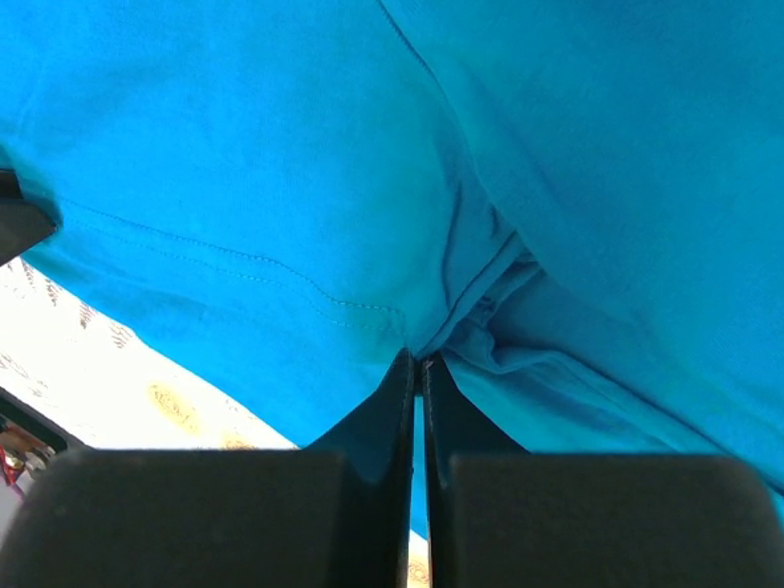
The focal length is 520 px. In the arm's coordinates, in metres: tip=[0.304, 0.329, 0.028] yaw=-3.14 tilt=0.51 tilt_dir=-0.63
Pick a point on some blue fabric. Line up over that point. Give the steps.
Blue fabric: at (567, 178)
Going straight down, the gripper lands at: (429, 345)
Error right in the picture ≈ 0.032 m
Error up in the picture ≈ 0.056 m
Picture right, in the arm's axes = (cos(yaw), sin(yaw)) = (cos(-3.14), sin(-3.14)) = (-1.000, -0.002)
Picture up, in the arm's axes = (-sin(yaw), cos(yaw)) = (0.002, -1.000)
Move = error right × picture right + error up × picture up = 0.032 × (-1.000, -0.002) + 0.056 × (0.002, -1.000) = (-0.032, -0.056) m
Target = tip + move = (0.304, 0.329) + (-0.032, -0.056) = (0.272, 0.273) m
Length of the move = √((-0.032)² + (-0.056)²) = 0.064 m
Lined up before moving (within 0.02 m)? 0.064 ≥ 0.02, so no
